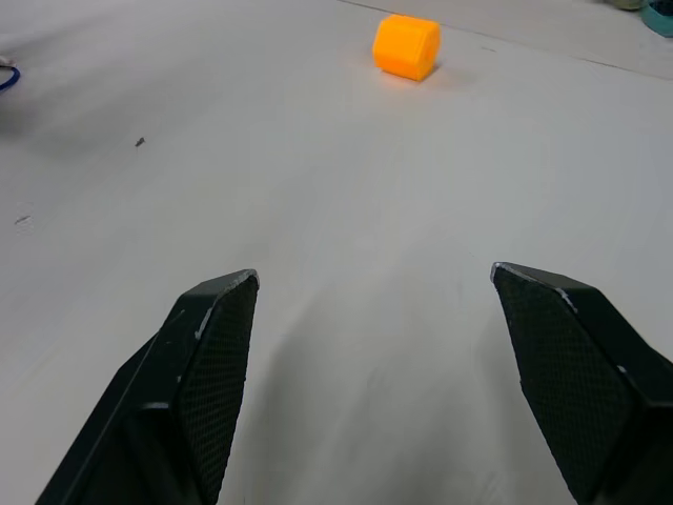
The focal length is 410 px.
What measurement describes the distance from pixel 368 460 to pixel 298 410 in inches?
0.88

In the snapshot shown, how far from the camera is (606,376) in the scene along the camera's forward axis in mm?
61

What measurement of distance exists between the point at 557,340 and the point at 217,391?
0.061m

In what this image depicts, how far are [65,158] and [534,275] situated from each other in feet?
0.675

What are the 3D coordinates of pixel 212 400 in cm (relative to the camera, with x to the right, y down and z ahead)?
(-2.1, 2.5, 6.8)

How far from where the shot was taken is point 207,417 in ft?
0.216

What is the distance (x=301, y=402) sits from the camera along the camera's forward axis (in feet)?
0.370

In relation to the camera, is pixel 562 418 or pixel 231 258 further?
pixel 231 258

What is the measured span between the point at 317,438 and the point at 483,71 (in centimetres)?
23.9

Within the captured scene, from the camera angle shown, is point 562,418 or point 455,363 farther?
point 455,363

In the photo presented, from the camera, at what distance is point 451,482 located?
99 mm

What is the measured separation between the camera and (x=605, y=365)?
0.061m

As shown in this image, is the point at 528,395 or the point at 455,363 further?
the point at 455,363

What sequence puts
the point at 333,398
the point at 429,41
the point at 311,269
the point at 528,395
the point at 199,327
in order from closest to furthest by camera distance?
1. the point at 199,327
2. the point at 528,395
3. the point at 333,398
4. the point at 311,269
5. the point at 429,41

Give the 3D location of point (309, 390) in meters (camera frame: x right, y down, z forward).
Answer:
(-0.008, 0.040, 0.115)

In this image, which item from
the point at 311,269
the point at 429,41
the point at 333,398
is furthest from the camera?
the point at 429,41

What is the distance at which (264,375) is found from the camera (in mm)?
118

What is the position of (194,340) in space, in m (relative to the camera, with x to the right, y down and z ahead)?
(-0.023, 0.014, 0.065)

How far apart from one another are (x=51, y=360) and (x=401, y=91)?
211 mm

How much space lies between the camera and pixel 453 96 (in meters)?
0.234

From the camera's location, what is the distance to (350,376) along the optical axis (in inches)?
4.66

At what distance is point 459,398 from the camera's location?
112 millimetres

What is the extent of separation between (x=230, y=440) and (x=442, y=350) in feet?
0.224
